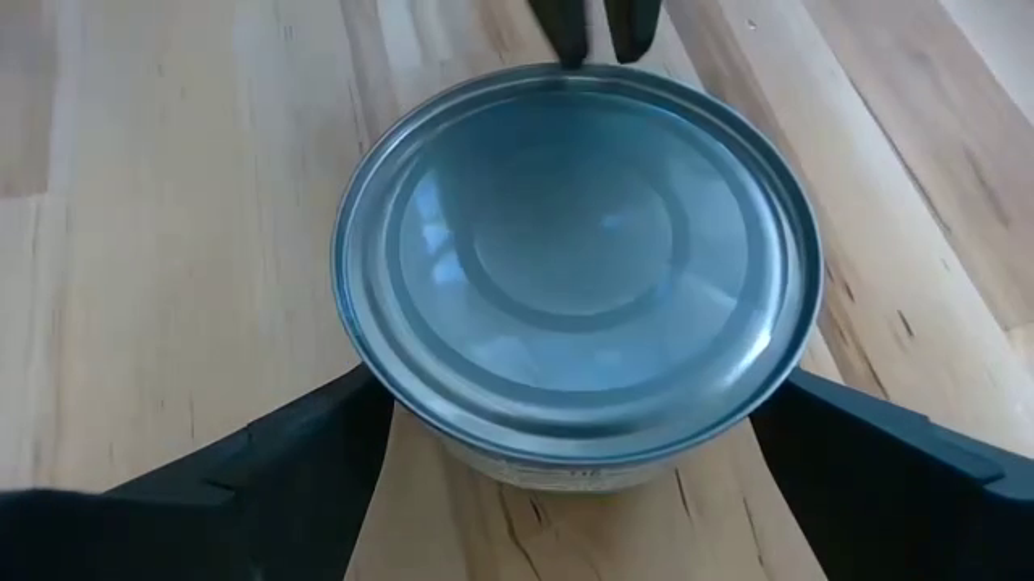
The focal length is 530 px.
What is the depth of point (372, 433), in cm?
9.4
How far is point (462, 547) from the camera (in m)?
0.109
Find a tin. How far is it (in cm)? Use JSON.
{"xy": [575, 252], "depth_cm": 9.2}
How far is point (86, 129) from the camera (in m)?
0.143
